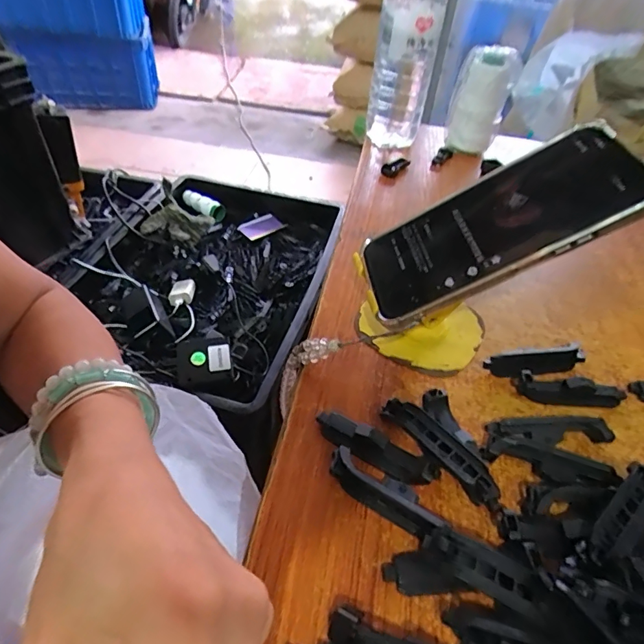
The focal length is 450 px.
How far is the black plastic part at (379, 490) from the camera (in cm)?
24.3
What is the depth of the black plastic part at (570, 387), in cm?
30.6
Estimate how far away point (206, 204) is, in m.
1.024
